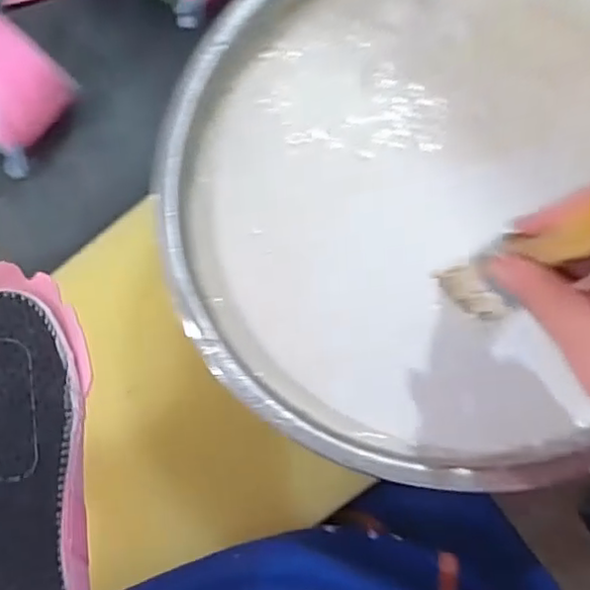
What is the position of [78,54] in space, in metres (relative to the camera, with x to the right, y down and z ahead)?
(-0.192, -0.203, 0.574)

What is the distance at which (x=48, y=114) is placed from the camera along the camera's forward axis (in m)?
0.518

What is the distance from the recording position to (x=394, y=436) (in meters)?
0.389

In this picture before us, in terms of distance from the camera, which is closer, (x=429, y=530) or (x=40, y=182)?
(x=429, y=530)

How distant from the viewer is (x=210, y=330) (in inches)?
14.79

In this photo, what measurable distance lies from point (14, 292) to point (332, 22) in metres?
0.271

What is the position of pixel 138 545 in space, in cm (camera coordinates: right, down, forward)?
(-10.7, 17.3, 40.4)

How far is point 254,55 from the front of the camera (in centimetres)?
45.0

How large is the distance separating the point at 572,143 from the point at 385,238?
0.115 m

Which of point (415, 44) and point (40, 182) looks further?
point (40, 182)

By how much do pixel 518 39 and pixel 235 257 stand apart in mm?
211

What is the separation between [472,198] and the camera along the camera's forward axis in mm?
432

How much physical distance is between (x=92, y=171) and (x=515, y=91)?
307 millimetres

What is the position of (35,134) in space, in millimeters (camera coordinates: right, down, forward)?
(-214, -130, 518)

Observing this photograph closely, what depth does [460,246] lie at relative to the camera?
42.3 centimetres

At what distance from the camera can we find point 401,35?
1.543 feet

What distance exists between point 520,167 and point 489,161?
17 millimetres

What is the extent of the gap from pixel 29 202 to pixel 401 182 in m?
0.305

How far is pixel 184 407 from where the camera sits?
1.488 feet

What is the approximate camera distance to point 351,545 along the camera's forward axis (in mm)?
406
